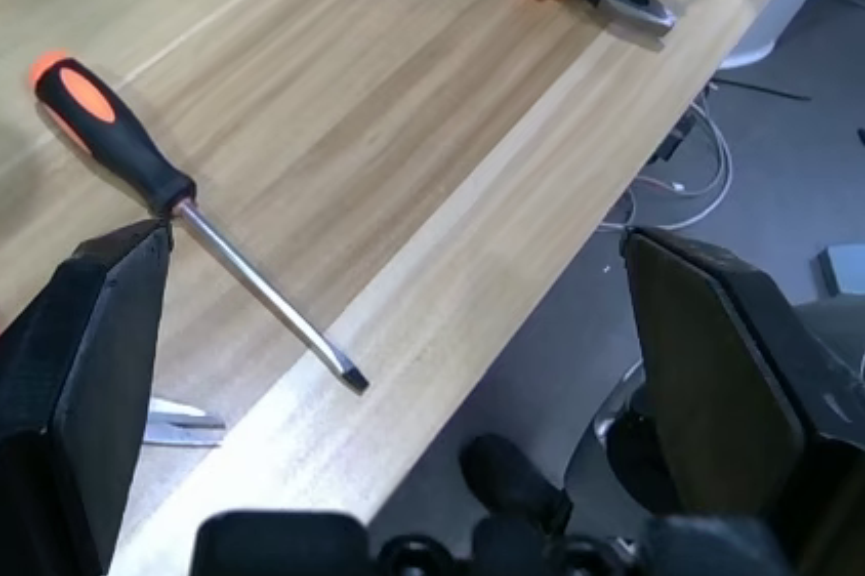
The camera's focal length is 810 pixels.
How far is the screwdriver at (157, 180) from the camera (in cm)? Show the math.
True size ~ 18.2 cm
Edges: (37, 60), (365, 388)
Size in the image = sqrt((365 - 37)**2 + (388 - 60)**2) = 464 px
Distance = focal length * true size / size in the image = 810 * 18.2 / 464 = 31.8 cm
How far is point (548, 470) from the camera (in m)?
0.872
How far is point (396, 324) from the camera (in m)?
0.294
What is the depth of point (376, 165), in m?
0.332
